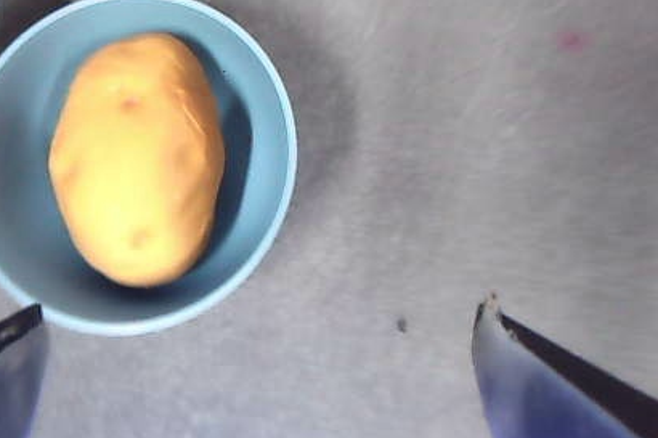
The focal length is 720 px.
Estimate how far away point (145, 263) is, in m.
0.26
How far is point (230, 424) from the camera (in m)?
0.28
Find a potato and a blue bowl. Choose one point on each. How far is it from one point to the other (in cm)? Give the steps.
Potato: at (137, 153), depth ≈ 25.2 cm
Blue bowl: at (8, 206), depth ≈ 27.2 cm
Gap in the image plane ≈ 5.5 cm
Depth gap = 27.2 - 25.2 = 2.0 cm
Straight-line distance = √(gap in the image plane² + depth gap²) = √(5.5² + 2.0²) = 5.9 cm
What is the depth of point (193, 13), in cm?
26.2
